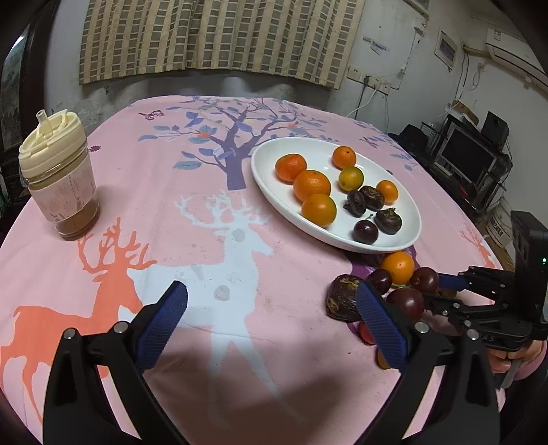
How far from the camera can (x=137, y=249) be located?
0.17 metres

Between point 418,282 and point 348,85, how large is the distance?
1243mm

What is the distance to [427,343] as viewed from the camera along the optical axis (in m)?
0.05

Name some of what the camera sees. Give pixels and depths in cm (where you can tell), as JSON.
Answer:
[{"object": "pink patterned tablecloth", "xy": [206, 212], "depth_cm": 22.0}, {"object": "lidded cup", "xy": [58, 178]}, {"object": "TV stand", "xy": [473, 164]}]

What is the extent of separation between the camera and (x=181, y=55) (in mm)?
603

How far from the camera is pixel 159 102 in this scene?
1.555ft

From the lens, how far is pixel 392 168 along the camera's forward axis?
1.435ft

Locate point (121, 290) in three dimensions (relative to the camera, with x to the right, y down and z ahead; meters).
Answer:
(-0.123, 0.054, 0.135)

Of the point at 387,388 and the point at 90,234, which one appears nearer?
the point at 387,388

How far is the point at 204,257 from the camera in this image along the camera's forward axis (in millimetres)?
180

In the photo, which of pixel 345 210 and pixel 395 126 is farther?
pixel 395 126

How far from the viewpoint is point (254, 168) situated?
23.7cm

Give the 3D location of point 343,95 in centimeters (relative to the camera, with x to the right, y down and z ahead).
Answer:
(43.2, -77.6, 102.9)

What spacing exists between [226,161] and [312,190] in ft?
0.49

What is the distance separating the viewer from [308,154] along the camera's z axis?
1.150ft

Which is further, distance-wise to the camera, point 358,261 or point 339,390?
point 358,261

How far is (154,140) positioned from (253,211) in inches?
9.74

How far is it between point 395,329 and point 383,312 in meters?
0.01
